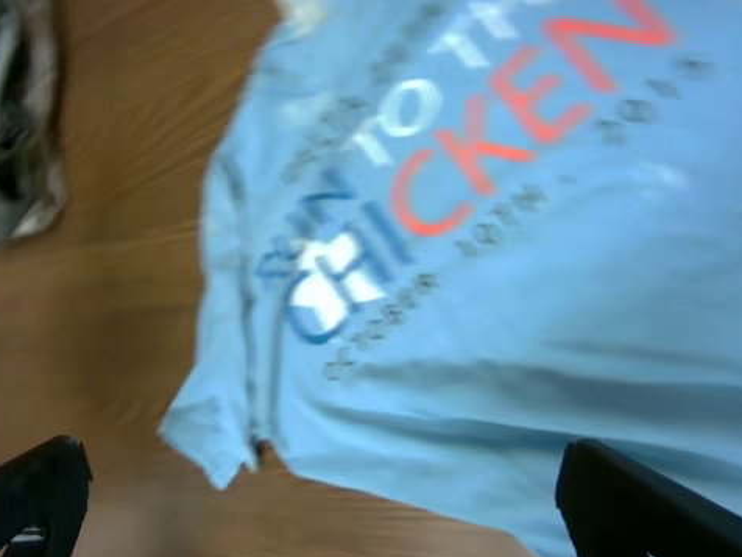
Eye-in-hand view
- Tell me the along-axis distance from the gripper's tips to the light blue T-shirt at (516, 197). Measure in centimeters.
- 24.1 cm.
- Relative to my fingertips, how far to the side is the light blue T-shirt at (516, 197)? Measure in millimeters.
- Right by 121 mm.
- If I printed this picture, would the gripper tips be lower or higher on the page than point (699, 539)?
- Higher.
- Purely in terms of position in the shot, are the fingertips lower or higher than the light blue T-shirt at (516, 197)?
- Lower.
